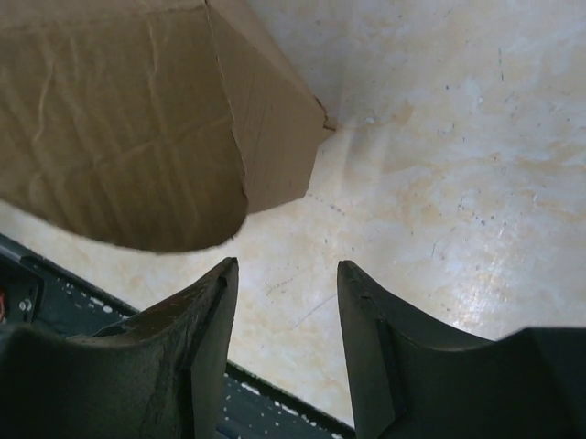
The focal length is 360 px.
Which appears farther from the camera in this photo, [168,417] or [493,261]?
[493,261]

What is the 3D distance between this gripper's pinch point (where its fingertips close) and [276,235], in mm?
186

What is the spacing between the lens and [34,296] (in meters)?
0.429

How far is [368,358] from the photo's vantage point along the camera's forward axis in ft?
0.304

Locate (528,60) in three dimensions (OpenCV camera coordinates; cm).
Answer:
(17.2, -11.8, 25.9)

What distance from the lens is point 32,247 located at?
440 mm

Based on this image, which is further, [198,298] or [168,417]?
[198,298]

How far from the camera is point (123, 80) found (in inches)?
2.80

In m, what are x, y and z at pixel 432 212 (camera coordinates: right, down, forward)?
(0.113, -0.008, 0.289)

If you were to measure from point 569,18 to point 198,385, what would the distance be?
0.327 m

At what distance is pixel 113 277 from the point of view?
1.321 feet

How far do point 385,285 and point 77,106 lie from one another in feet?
0.914

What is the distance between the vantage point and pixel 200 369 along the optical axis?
8.7 centimetres

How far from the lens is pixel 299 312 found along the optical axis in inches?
13.15

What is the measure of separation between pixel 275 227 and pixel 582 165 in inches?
9.55

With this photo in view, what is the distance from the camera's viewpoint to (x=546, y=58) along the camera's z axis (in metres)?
0.256

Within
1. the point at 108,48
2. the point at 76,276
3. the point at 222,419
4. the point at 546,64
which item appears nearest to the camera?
the point at 108,48

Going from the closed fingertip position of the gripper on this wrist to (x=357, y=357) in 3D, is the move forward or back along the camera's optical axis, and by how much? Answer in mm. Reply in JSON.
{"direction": "back", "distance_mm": 43}

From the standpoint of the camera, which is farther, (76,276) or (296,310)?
(76,276)

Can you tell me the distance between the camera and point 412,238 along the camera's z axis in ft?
0.971

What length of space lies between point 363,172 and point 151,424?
0.266 meters

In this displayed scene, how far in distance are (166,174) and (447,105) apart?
0.260 metres

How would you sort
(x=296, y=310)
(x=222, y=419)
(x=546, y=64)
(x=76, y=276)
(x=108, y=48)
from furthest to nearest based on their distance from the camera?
1. (x=76, y=276)
2. (x=222, y=419)
3. (x=296, y=310)
4. (x=546, y=64)
5. (x=108, y=48)

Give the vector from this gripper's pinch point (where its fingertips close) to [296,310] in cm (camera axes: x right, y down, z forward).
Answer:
(0.7, 6.2, 18.6)

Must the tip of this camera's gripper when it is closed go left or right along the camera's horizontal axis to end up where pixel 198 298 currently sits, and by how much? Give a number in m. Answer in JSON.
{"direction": "left", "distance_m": 0.022}

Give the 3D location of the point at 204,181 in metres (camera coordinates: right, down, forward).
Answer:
(-0.022, -0.010, 0.091)

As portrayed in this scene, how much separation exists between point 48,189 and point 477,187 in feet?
0.933
